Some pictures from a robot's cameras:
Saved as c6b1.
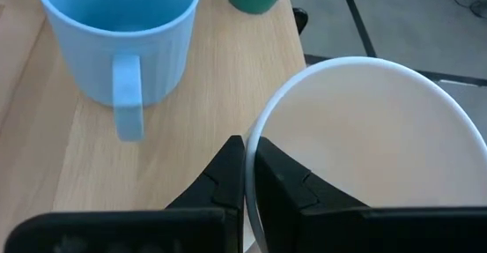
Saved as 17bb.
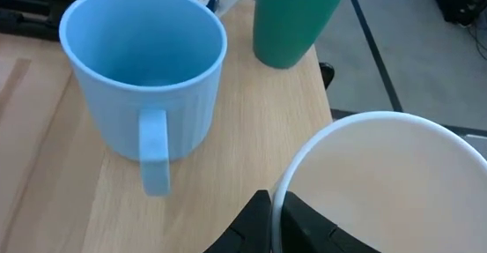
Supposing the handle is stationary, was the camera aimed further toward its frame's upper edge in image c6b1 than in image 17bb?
no
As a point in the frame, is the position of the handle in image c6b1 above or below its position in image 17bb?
above
